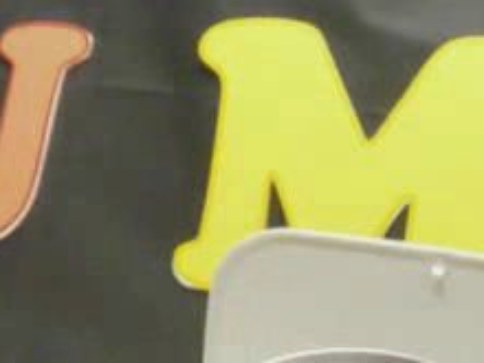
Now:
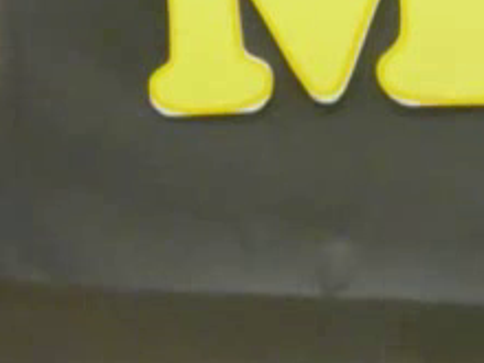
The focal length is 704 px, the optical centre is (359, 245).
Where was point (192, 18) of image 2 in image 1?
[225, 207]
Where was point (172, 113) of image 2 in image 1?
[189, 284]
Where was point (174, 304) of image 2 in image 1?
out of view
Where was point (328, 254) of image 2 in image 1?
out of view
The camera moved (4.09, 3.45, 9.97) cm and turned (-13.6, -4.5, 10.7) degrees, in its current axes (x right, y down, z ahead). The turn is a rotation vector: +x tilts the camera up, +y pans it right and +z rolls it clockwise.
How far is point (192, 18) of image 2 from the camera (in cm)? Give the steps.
Match in image 1: (225, 207)
Lens distortion: too large to triangulate
Depth by eye ≈ 54.7 cm
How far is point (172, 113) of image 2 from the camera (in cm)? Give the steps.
Match in image 1: (189, 284)
Lens distortion: too large to triangulate
Depth by eye ≈ 58.3 cm
